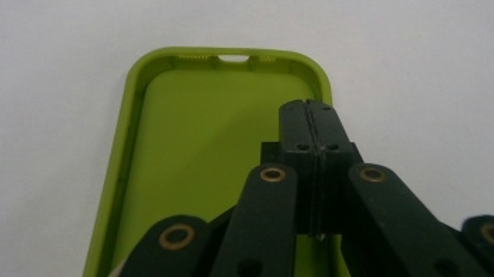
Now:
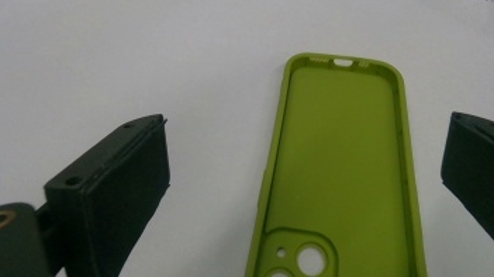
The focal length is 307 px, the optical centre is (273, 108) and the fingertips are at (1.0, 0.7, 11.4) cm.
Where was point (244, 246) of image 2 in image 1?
out of view
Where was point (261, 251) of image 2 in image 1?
out of view
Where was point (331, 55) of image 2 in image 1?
[212, 49]
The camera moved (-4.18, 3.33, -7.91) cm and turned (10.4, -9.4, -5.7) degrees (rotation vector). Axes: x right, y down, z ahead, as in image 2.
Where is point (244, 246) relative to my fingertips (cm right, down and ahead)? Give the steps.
Match in image 1: out of view, so can't triangulate
Depth by eye ≈ 14.5 cm
Right of the camera = (x - centre x) · depth / focal length = (244 - 273) · 14.5 / 307 = -1.4 cm
Down from the camera = (y - centre y) · depth / focal length = (246 - 108) · 14.5 / 307 = 6.5 cm
Offset = (right, down, depth) - fingertips = (-1.4, 6.5, 14.5) - (1.0, 0.7, 11.4) = (-2.4, 5.8, 3.1) cm
Would closing now pinch that exact spot? no
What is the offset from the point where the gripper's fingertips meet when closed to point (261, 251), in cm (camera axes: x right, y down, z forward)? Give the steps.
Match in image 1: out of view, so can't triangulate
Depth by eye ≈ 14.4 cm
Right of the camera = (x - centre x) · depth / focal length = (261 - 273) · 14.4 / 307 = -0.6 cm
Down from the camera = (y - centre y) · depth / focal length = (251 - 108) · 14.4 / 307 = 6.7 cm
Offset = (right, down, depth) - fingertips = (-0.6, 6.7, 14.4) - (1.0, 0.7, 11.4) = (-1.6, 6.0, 3.0) cm
Would closing now pinch that exact spot? no
